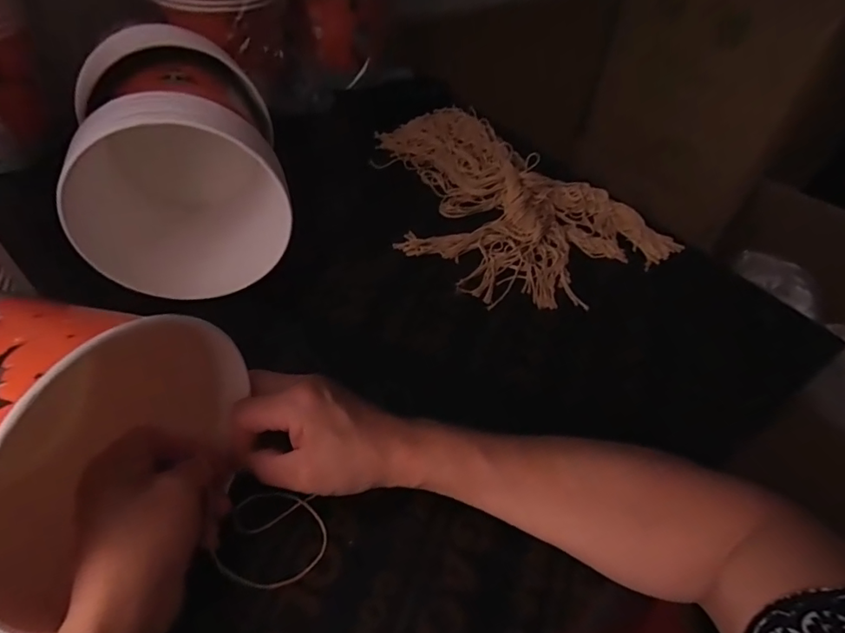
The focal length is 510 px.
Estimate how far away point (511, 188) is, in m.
0.546
